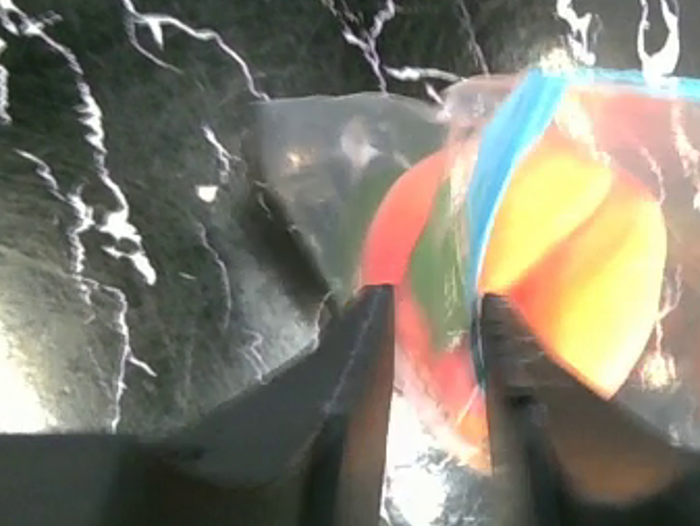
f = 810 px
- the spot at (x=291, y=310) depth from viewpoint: 29.9 cm
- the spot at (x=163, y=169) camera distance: 28.4 cm
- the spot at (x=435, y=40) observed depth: 29.9 cm
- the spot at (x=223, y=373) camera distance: 29.6 cm
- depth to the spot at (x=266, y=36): 28.6 cm
